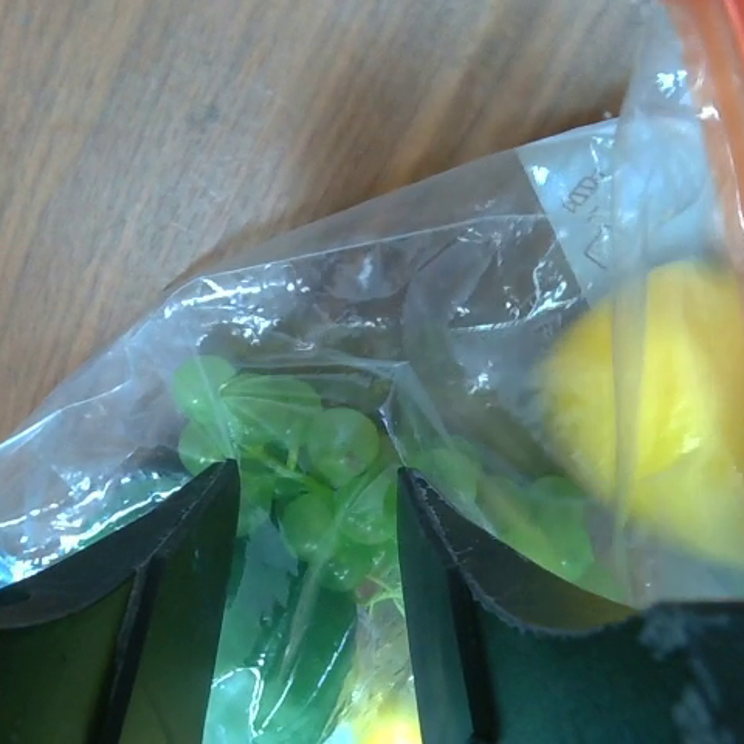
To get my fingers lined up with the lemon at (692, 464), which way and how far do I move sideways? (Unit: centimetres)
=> 8.9 centimetres right, approximately.
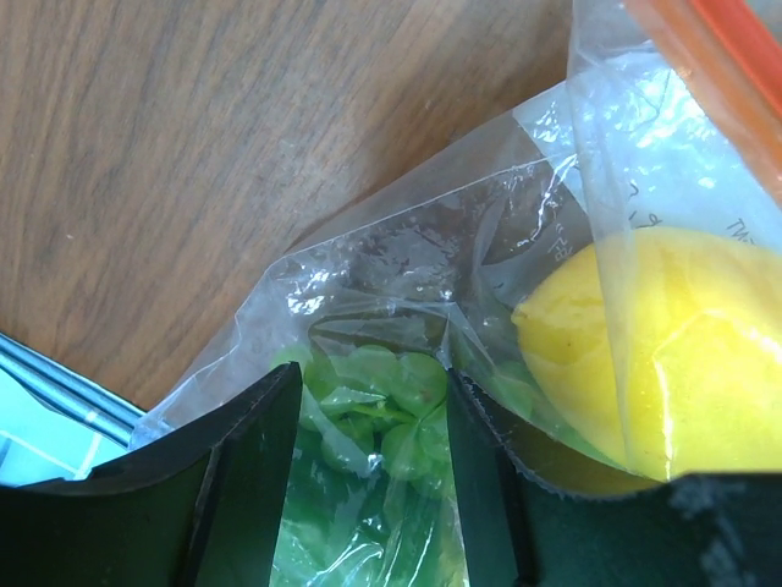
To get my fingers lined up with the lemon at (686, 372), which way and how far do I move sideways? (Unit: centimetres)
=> 8.3 centimetres right, approximately.
